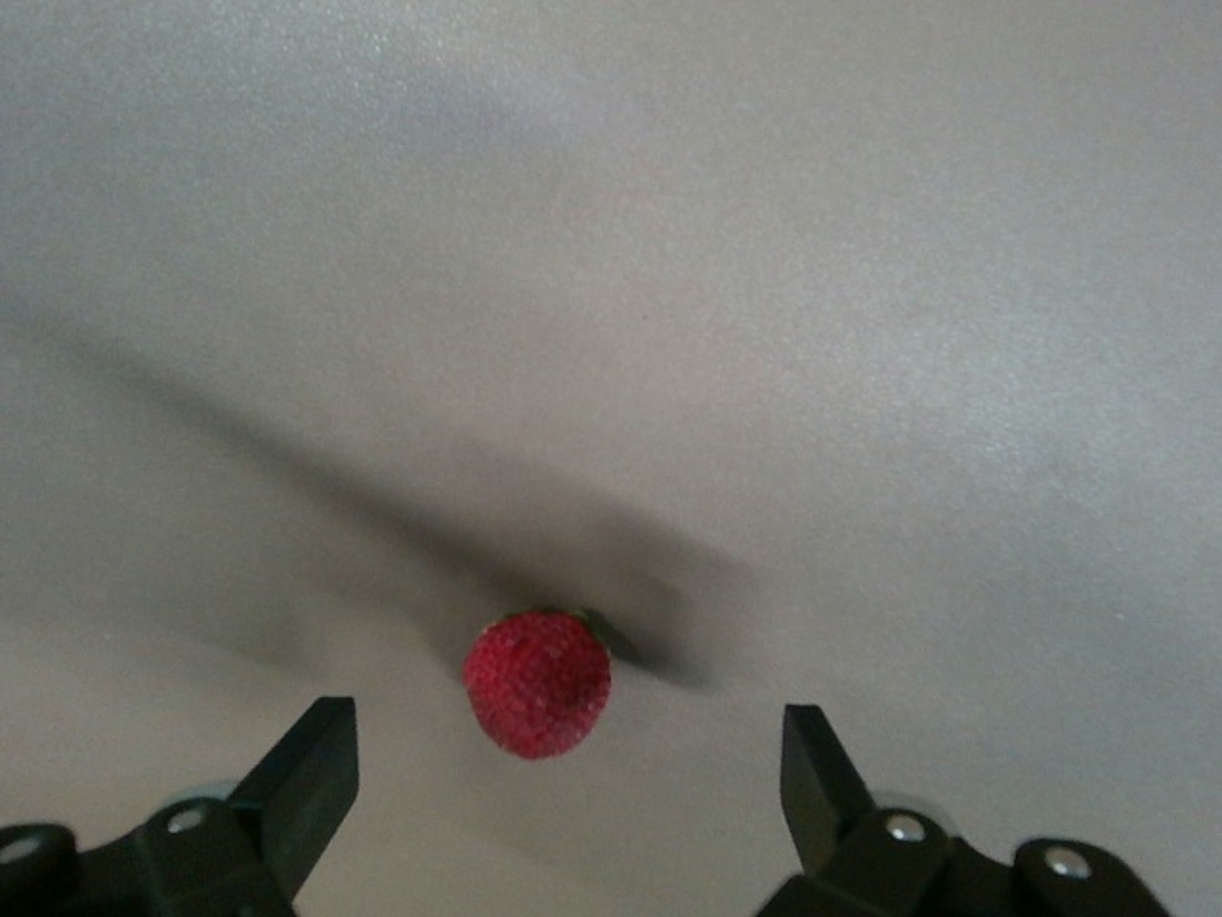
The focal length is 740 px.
Does the red strawberry at (x=537, y=669) measure less than 0.64 inches from side to side? True or false?
=> False
Distance of the red strawberry at (x=537, y=669) from the lens (inches)?
=> 6 inches
